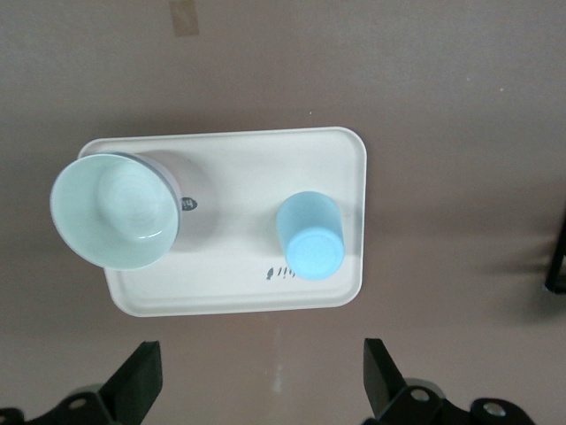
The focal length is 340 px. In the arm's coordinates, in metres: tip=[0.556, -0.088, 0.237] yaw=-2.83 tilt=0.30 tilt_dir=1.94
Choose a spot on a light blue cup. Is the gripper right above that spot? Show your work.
Light blue cup: at (307, 221)
Where the gripper would land: (272, 192)
Gap right in the image ≈ 0.034 m
Gap up in the image ≈ -0.009 m
Image right, in the arm's axes = (cos(yaw), sin(yaw)) = (cos(-2.83), sin(-2.83)) = (-0.952, -0.307)
Image up, in the arm's axes = (-sin(yaw), cos(yaw)) = (0.307, -0.952)
Move = gap right × image right + gap up × image up = 0.034 × (-0.952, -0.307) + (-0.009) × (0.307, -0.952) = (-0.035, -0.002) m
Target = tip + move = (0.556, -0.088) + (-0.035, -0.002) = (0.521, -0.090) m
Length of the move = √((-0.035)² + (-0.002)²) = 0.035 m
Lined up (within 0.02 m)? 0.035 ≥ 0.02, so no
